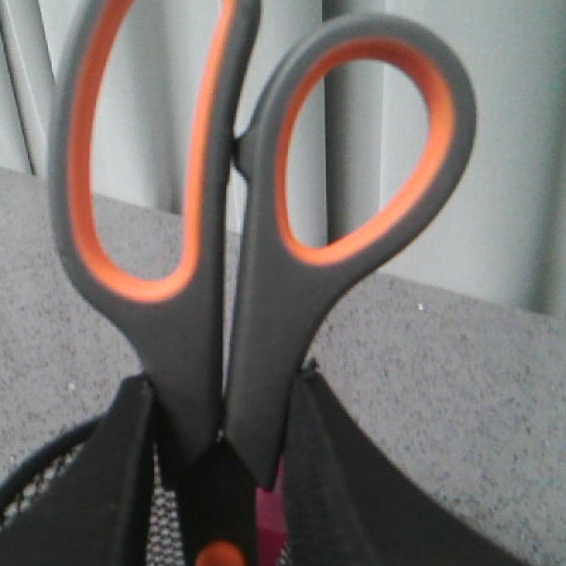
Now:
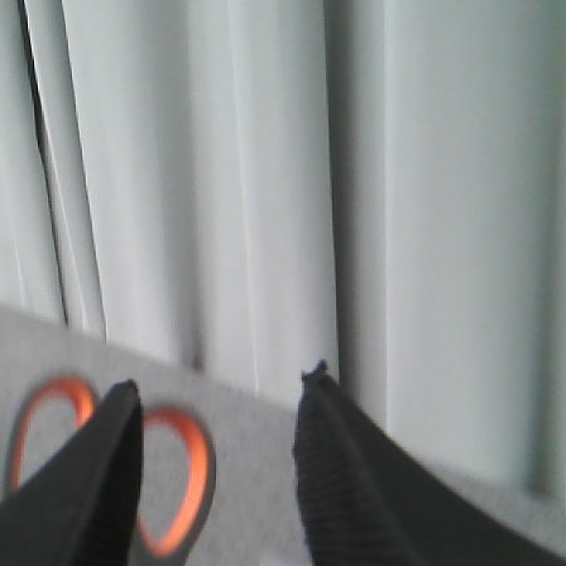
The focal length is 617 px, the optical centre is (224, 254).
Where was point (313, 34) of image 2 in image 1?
out of view
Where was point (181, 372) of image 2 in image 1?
[157, 212]
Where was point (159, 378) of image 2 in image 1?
[134, 219]
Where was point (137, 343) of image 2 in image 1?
[110, 188]
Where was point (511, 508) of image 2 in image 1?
[510, 322]
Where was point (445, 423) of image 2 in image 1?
[441, 244]
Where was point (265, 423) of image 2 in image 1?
hidden
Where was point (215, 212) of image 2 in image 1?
[188, 30]
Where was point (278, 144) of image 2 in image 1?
out of view
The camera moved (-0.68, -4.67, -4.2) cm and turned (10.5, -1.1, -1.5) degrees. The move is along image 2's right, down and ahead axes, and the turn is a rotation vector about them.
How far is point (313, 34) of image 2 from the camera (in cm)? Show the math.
Same point in image 1: out of view, so can't triangulate
Estimated depth ≈ 41.5 cm
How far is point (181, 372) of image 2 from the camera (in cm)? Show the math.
Same point in image 1: (157, 212)
Lens distortion: small
Without the rotation = (157, 212) rotated by (-10.5, 1.1, 1.5) degrees = (168, 324)
Parallax in y = 324 − 372 = -48 px
Pixels from centre = 324 − 254 = 70 px
Depth = (focal length × move down − pixels from centre × move ahead) ÷ parallax = (617 × (-4.67) − 70 × (-4.2)) ÷ (-48) = (-2881.39 − (-294)) ÷ (-48) = -2587.39 ÷ (-48) = 53.9 cm
